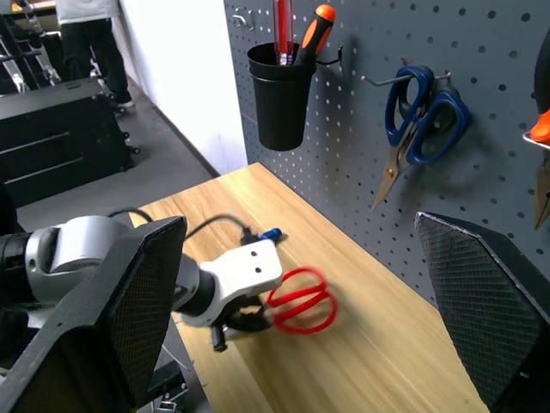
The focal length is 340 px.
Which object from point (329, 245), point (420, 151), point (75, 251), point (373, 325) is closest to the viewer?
point (75, 251)

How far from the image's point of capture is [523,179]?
27.7 cm

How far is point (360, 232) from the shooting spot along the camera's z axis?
53.8 centimetres

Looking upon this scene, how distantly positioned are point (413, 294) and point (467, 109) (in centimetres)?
25.6

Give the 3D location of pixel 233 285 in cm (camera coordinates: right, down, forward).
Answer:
(-3.8, 8.2, 35.1)

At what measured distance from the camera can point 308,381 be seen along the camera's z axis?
373mm

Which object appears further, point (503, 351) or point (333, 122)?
point (333, 122)

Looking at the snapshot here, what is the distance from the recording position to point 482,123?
290 millimetres

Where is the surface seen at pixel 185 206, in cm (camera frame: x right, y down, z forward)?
(-17.0, 0.2, 67.4)

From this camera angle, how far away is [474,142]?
303mm

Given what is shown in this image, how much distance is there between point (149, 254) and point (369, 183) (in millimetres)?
434

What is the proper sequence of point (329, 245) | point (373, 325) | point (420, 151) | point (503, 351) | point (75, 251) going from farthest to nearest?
1. point (329, 245)
2. point (373, 325)
3. point (420, 151)
4. point (75, 251)
5. point (503, 351)

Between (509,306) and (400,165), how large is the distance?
1.044 feet

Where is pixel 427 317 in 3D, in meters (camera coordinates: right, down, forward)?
(0.195, 0.138, 0.415)

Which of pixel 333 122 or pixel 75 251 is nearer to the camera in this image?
pixel 75 251

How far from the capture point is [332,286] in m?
0.474

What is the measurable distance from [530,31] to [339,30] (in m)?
0.207

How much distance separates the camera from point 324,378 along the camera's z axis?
1.227 feet

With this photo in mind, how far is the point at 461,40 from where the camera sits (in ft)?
0.914

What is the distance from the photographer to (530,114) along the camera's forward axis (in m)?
0.255

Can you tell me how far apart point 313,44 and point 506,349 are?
366 mm

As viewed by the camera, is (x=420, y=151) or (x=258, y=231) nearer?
(x=420, y=151)

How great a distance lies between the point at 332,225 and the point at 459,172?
271 millimetres
